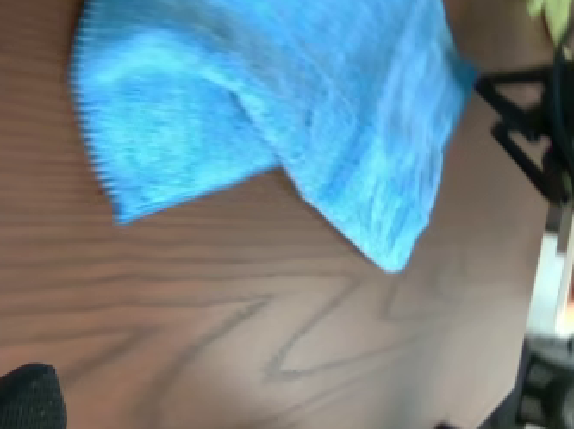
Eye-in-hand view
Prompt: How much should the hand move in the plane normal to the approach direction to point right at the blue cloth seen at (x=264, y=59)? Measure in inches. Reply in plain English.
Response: About 0.8 in left and 0.4 in up.

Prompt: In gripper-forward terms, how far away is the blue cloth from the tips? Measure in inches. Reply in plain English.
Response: Around 7.9 in to go.

